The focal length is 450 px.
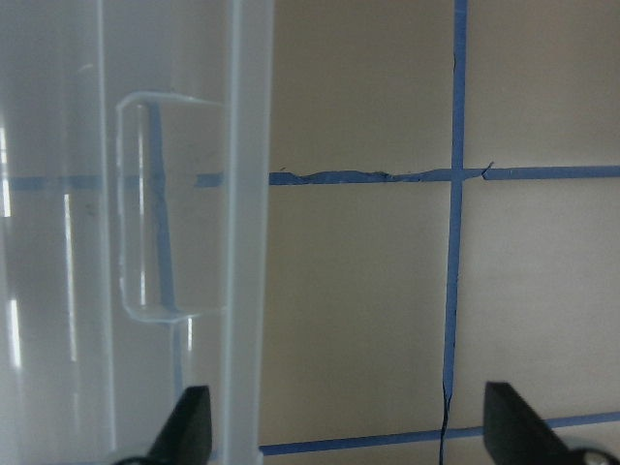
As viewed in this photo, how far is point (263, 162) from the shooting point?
1.159ft

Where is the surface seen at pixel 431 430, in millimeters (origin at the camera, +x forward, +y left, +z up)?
(414, -107, -186)

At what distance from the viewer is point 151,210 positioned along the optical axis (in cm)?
34.9

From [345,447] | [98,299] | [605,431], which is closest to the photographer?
[98,299]

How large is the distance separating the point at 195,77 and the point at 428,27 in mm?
185

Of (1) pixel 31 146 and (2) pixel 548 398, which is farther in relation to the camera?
(2) pixel 548 398

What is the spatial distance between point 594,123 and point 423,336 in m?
0.234

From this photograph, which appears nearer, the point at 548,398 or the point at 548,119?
the point at 548,119

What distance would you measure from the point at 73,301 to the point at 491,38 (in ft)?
1.292

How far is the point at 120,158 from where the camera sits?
34.0cm

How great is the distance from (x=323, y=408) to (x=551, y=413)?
0.222 metres

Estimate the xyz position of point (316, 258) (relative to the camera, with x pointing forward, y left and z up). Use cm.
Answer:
(37.2, 0.0, -2.4)

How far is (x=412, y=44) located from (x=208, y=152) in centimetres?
18.0

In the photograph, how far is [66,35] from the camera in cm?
32.0

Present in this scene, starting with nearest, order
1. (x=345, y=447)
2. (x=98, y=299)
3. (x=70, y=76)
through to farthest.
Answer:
(x=70, y=76) < (x=98, y=299) < (x=345, y=447)

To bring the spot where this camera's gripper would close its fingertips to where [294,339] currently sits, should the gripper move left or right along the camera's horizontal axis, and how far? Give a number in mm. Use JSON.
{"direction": "left", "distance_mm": 29}

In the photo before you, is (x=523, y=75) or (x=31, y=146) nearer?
(x=31, y=146)

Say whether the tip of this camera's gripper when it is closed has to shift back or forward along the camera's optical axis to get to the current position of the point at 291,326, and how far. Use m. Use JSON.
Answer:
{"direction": "forward", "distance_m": 0.221}

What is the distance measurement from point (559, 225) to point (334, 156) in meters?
0.209

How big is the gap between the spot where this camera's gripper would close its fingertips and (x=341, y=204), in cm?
22.2

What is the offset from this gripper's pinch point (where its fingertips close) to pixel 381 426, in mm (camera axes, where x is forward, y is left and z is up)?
(248, -49, -120)

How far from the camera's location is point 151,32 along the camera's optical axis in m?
0.327

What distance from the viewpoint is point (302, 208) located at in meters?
0.363

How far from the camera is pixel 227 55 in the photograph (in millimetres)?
336

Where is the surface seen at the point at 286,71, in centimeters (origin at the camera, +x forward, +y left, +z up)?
(34.3, 2.3, 12.1)

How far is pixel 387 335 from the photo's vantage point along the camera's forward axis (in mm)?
392

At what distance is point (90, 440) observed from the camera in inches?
14.82
